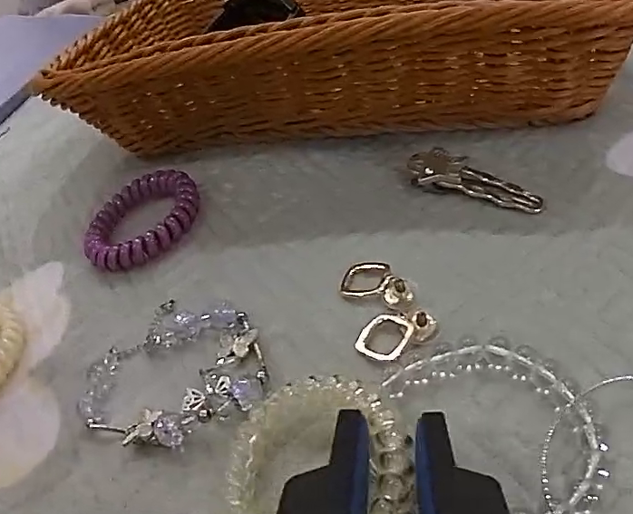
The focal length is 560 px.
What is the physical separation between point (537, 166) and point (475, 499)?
6.02 inches

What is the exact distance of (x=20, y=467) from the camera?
0.519ft

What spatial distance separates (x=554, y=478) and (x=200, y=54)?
187 mm

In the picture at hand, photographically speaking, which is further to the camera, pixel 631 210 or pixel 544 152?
pixel 544 152

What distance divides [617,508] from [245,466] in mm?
92

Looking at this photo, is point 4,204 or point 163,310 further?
point 4,204

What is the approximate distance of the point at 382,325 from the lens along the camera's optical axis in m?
0.164

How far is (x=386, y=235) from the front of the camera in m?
0.194

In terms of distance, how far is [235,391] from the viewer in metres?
0.156

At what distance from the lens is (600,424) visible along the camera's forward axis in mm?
122

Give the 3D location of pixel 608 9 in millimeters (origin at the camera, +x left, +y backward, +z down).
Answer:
(-98, -161, -89)

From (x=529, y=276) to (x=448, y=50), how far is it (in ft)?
0.295

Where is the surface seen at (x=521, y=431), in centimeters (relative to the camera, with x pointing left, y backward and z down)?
(-5.1, -12.7, 4.3)

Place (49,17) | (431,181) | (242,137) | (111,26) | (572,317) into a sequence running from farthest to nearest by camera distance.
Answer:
(49,17) > (111,26) > (242,137) > (431,181) > (572,317)

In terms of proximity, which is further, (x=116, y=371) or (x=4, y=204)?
(x=4, y=204)

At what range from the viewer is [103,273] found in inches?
8.71

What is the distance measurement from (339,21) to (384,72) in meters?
0.030

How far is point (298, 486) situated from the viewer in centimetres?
9.2

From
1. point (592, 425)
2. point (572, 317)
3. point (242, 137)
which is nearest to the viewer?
point (592, 425)

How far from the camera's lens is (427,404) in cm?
14.0

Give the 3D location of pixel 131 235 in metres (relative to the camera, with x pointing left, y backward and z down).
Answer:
(0.081, -0.234, -0.010)

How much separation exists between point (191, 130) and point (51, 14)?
484 mm

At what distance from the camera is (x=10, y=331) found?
0.670ft
